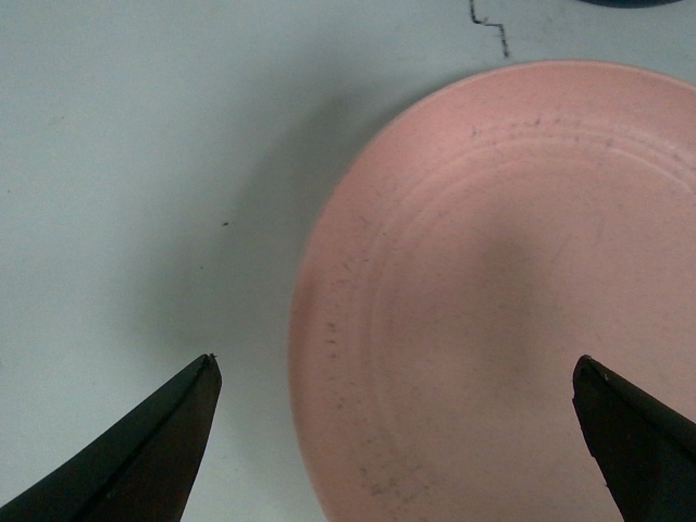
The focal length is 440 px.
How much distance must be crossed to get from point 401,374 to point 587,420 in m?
0.083

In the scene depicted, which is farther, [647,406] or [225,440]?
[225,440]

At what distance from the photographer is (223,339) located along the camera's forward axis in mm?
181

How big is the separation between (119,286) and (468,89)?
167 mm

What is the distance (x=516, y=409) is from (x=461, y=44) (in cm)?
17.3

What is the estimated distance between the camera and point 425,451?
16.6 cm

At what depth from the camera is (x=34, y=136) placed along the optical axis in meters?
0.198

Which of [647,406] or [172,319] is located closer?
[647,406]

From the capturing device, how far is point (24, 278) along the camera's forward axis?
0.184 m

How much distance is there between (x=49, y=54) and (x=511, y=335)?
0.820ft

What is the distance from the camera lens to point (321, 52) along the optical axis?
0.691ft

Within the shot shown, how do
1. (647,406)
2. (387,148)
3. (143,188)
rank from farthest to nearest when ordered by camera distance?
(143,188) > (387,148) > (647,406)

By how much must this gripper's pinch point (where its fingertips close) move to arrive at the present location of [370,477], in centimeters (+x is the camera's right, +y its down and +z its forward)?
(-0.1, 5.5, 5.5)

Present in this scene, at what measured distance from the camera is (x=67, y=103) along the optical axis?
0.664ft

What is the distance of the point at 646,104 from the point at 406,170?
107 mm

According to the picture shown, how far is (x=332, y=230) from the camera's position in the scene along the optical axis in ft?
0.542

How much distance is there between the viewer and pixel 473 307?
0.179 metres

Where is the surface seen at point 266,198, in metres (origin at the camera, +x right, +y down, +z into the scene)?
(-0.036, -0.031, 0.195)

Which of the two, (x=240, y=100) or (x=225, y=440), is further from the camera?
(x=240, y=100)

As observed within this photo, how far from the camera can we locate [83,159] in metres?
0.197

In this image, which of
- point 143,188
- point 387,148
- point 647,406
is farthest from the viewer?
point 143,188

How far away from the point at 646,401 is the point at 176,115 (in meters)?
0.206

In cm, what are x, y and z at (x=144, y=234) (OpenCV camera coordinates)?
(-9.0, -1.4, 19.0)

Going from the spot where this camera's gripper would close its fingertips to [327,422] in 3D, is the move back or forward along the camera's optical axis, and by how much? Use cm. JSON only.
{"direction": "forward", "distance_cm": 5.4}

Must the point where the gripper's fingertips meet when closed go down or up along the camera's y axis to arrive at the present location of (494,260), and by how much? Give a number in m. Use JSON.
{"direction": "up", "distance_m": 0.024}

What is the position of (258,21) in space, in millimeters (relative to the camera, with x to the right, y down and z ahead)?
(-45, -122, 214)

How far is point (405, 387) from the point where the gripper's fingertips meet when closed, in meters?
0.075
